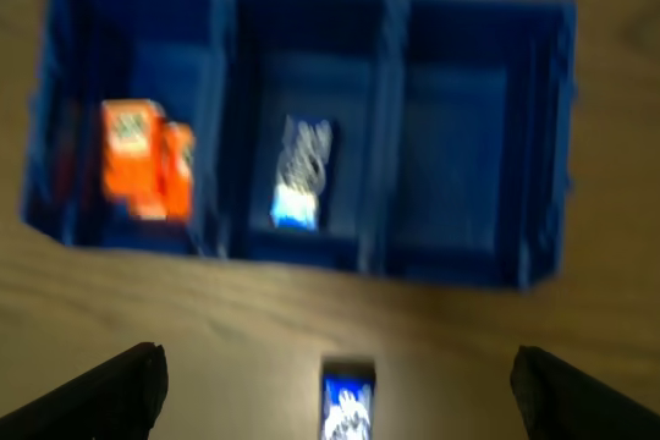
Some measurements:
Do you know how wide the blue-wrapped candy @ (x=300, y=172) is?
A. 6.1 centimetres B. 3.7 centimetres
B
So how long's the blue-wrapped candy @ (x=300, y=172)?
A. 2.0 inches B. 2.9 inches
B
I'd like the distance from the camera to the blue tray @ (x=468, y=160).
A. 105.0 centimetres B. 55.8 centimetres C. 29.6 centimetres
C
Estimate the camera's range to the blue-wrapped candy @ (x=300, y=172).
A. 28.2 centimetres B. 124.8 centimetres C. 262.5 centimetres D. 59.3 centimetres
A
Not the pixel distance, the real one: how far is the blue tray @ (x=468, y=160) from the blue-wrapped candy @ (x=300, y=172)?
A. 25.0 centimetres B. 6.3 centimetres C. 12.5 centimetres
C
